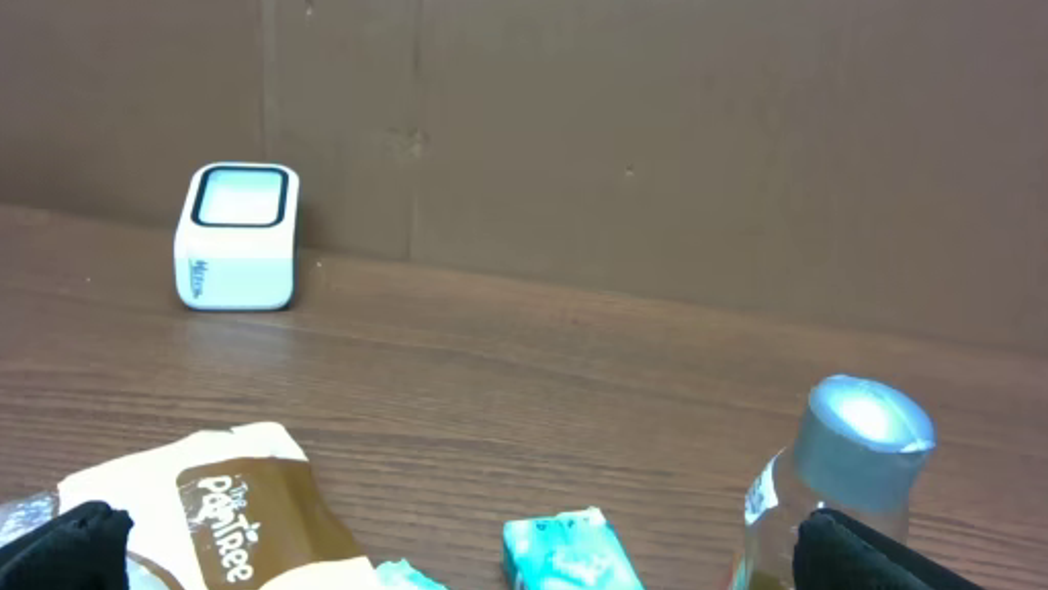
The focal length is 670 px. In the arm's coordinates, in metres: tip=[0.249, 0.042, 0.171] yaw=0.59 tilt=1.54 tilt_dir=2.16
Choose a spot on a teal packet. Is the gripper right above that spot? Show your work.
Teal packet: at (568, 566)
Spot straight below the gripper: below the picture
Error right in the picture ~ 0.052 m
Error up in the picture ~ 0.139 m
Picture right, in the arm's axes = (cos(yaw), sin(yaw)) = (cos(0.59), sin(0.59)) = (0.831, 0.556)
Picture up, in the arm's axes = (-sin(yaw), cos(yaw)) = (-0.556, 0.831)
Move = error right * picture right + error up * picture up = 0.052 * (0.831, 0.556) + 0.139 * (-0.556, 0.831) = (-0.034, 0.144) m
New position = tip + move = (0.249, 0.042) + (-0.034, 0.144) = (0.215, 0.186) m
Length of the move = sqrt((-0.034)**2 + 0.144**2) = 0.148 m
Lined up (within 0.02 m)? 0.148 >= 0.02, so no
